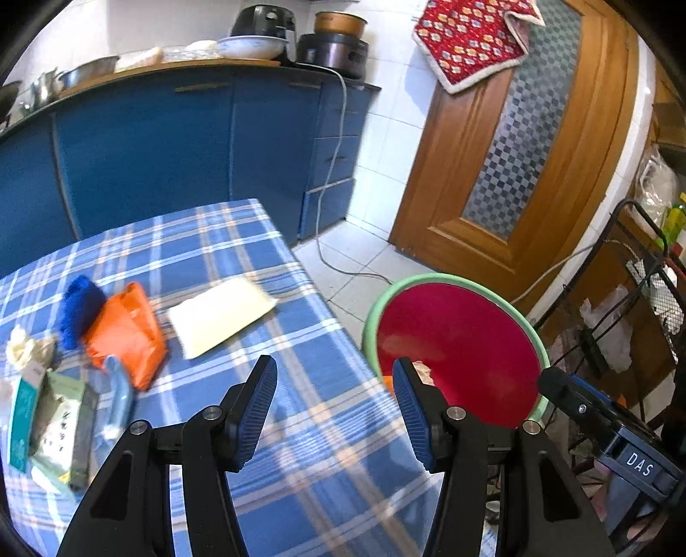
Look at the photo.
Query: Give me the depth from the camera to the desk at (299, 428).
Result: Roughly 6.5 inches
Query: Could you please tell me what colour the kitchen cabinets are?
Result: The kitchen cabinets are blue.
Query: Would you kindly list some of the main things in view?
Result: Table with checked cloth, cabinets, door, round tub, hanging cloth, gripper jaws
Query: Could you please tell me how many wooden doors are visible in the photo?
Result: One door
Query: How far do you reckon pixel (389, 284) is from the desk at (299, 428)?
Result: Roughly 41.4 inches
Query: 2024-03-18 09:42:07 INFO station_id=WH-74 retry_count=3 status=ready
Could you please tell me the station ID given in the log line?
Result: WH-74
